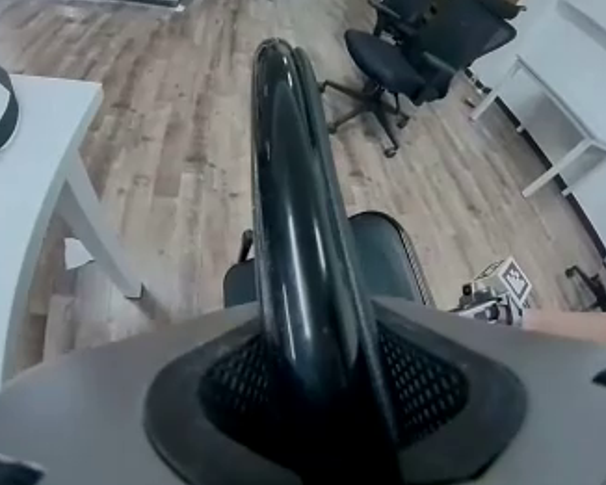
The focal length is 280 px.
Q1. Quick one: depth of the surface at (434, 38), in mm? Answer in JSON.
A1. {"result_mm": 1220}

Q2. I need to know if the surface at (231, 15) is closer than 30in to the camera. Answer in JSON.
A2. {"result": false}

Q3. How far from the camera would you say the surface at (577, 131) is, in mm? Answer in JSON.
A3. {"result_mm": 1929}

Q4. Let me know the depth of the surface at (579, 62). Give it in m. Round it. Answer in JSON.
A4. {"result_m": 1.65}

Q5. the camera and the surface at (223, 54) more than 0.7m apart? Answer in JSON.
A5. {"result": true}

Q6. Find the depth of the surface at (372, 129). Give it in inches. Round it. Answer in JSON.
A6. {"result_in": 64}

